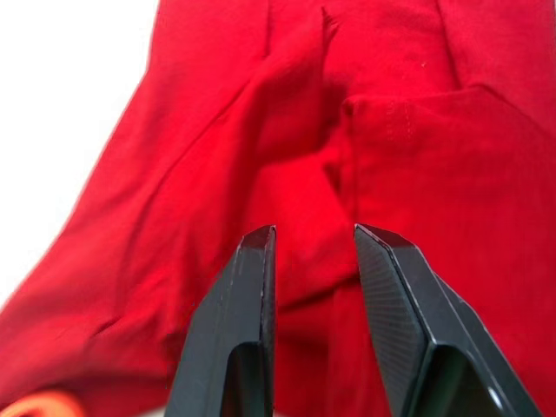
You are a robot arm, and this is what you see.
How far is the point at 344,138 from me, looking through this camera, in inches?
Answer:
4.8
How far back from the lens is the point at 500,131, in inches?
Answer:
4.7
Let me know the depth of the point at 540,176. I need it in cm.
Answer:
11.3
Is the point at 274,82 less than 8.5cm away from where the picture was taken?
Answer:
nope
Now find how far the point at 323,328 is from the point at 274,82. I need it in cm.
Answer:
8.7
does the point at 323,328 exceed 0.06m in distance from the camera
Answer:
yep
